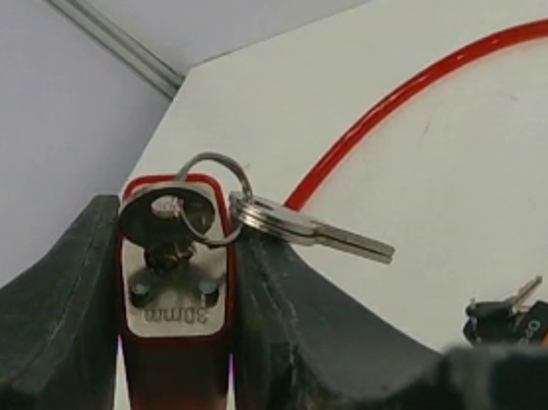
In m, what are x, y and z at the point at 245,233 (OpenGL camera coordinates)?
(-0.005, -0.004, -0.124)

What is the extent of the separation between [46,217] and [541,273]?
28.40 inches

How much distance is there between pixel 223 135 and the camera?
0.886 m

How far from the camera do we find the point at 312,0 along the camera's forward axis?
0.848 metres

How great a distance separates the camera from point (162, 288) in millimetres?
127

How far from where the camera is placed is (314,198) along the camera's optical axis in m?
0.678

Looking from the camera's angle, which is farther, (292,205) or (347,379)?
(292,205)

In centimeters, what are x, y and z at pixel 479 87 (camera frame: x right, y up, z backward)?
(15.5, 9.0, -60.0)

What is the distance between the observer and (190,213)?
13.1 centimetres

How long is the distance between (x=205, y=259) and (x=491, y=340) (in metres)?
0.354

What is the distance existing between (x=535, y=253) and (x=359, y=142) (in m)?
0.228

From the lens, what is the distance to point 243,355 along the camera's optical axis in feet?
0.387

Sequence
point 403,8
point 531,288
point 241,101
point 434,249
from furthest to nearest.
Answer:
point 241,101
point 403,8
point 434,249
point 531,288

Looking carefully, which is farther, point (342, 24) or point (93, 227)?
point (342, 24)

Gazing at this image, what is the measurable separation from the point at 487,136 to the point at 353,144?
0.141 m

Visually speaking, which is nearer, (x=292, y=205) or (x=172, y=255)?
(x=172, y=255)

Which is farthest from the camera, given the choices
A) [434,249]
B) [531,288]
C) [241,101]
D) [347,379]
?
[241,101]

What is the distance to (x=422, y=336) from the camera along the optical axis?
1.650ft

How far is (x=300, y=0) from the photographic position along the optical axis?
2.806 feet

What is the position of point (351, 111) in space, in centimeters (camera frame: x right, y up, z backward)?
(7.0, 8.6, -71.3)

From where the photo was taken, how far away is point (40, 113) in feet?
3.357

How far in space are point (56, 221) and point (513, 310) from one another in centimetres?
72.1

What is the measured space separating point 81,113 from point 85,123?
1.5cm
